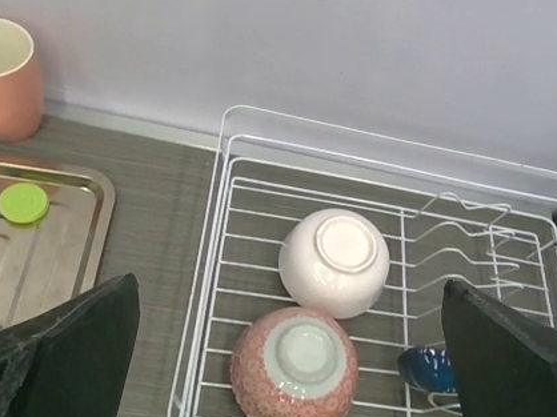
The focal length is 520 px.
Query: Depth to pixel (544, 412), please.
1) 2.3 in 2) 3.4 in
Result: 2) 3.4 in
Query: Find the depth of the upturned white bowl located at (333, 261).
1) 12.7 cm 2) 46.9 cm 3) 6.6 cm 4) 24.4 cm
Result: 2) 46.9 cm
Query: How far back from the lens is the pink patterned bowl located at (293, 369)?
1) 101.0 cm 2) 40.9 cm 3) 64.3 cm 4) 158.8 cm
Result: 2) 40.9 cm
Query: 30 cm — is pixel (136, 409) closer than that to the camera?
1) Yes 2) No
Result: 2) No
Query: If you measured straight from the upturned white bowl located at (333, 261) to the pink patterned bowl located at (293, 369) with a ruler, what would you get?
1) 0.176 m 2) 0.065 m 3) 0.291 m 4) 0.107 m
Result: 4) 0.107 m
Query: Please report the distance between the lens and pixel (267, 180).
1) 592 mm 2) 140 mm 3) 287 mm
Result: 1) 592 mm
